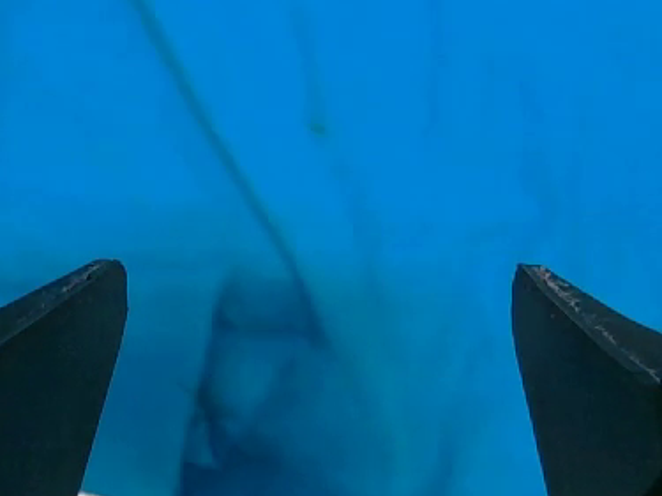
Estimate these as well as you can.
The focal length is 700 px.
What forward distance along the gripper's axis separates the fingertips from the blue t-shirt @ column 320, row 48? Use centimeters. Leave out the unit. 13.0
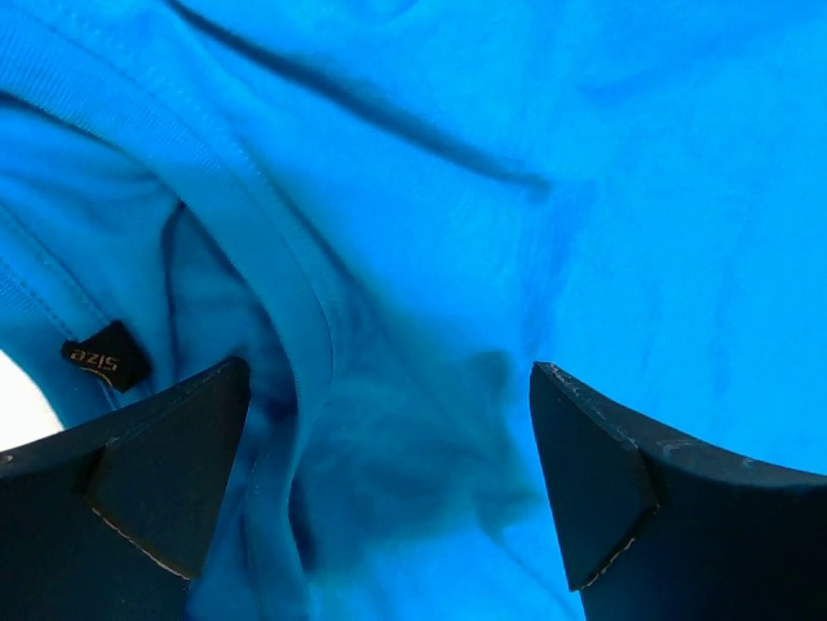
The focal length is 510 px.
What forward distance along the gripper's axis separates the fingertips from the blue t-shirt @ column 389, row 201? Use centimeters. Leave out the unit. 3.5
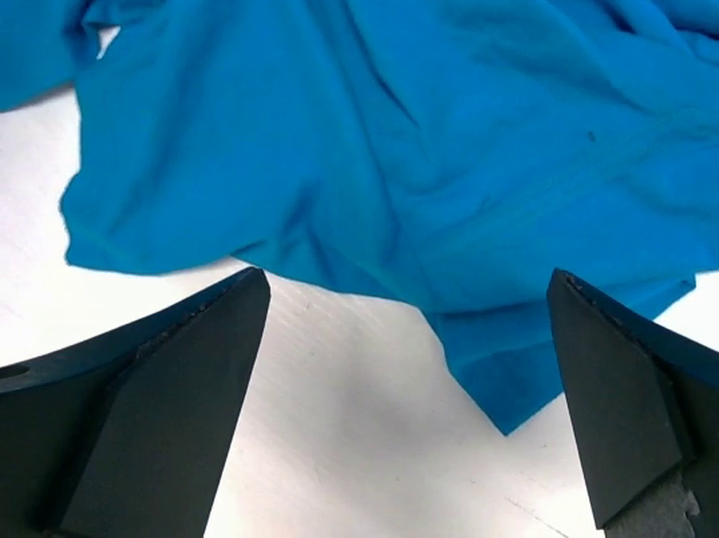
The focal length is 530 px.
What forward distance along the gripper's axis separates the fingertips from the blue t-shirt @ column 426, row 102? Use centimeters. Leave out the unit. 8.8
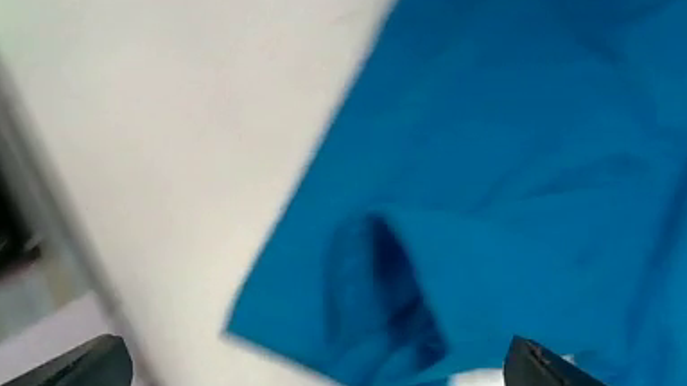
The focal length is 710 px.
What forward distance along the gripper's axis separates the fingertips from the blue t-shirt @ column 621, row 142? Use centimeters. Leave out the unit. 12.5
